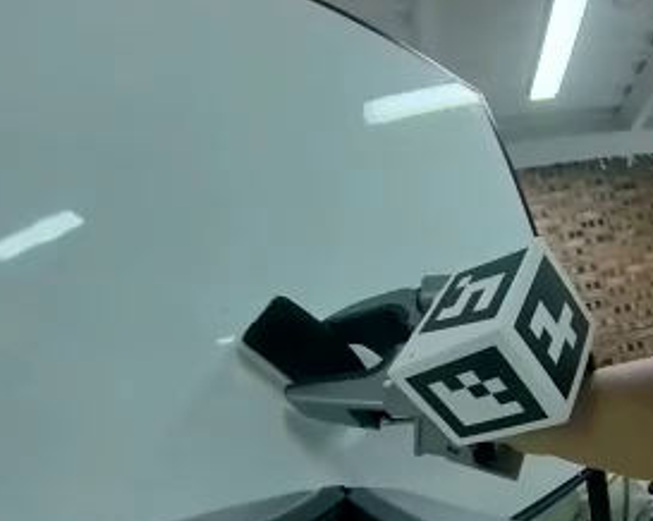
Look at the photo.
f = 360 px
- which nearer the surface at [568, 247] vs the eraser at [290, 340]: The eraser at [290, 340].
- which nearer the surface at [336, 139] vs the surface at [290, 209]: The surface at [290, 209].
- which nearer the surface at [592, 173] vs the surface at [627, 323]: The surface at [627, 323].
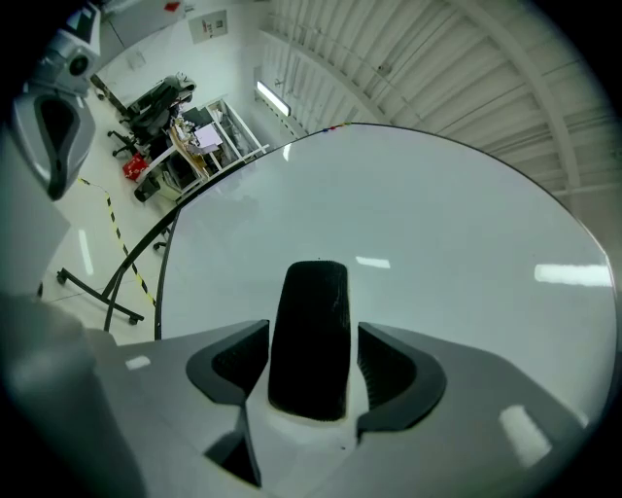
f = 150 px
- which nearer the surface at [192, 302] vs the surface at [335, 282]: The surface at [335, 282].
- which nearer the eraser at [312, 335] vs the surface at [341, 145]: The eraser at [312, 335].
- which nearer the surface at [420, 200] vs the surface at [363, 170]: The surface at [420, 200].
